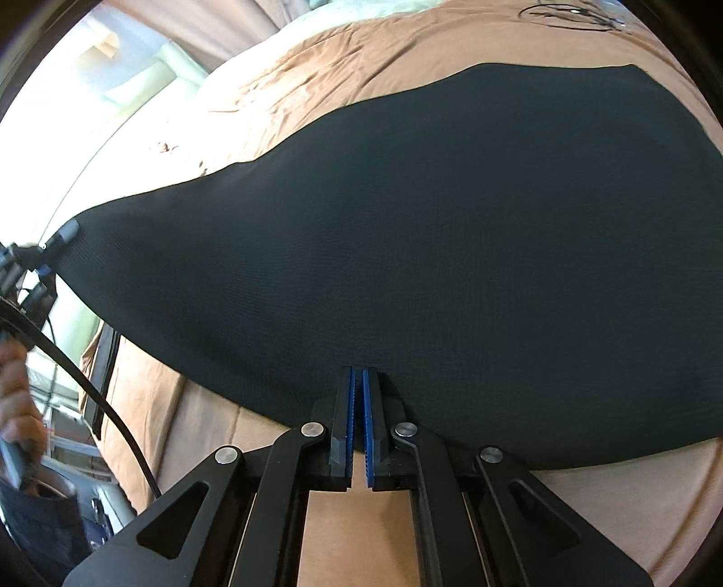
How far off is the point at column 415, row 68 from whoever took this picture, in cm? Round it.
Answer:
26 centimeters
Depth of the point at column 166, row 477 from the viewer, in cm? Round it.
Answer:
16 centimeters
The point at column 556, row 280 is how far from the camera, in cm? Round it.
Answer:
11 centimeters
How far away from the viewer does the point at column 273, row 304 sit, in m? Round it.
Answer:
0.15 meters
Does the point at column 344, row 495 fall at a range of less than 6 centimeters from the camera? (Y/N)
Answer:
N
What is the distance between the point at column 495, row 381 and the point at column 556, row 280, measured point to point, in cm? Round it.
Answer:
5 centimeters
